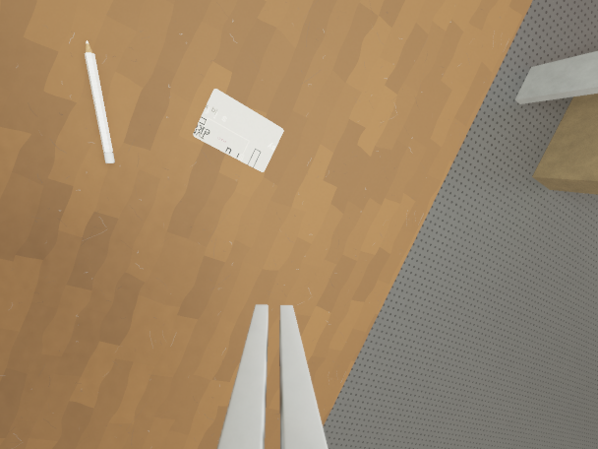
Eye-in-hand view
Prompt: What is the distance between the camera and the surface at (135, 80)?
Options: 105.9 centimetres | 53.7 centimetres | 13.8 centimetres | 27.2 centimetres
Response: 27.2 centimetres

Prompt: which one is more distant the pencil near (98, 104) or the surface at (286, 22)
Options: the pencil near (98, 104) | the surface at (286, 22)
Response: the surface at (286, 22)

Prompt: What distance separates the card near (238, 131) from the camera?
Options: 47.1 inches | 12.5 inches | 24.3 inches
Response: 12.5 inches

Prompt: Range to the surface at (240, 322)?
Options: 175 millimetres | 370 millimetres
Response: 370 millimetres

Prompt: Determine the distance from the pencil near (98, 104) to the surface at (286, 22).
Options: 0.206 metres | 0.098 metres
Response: 0.206 metres

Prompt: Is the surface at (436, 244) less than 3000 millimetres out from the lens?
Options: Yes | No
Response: Yes

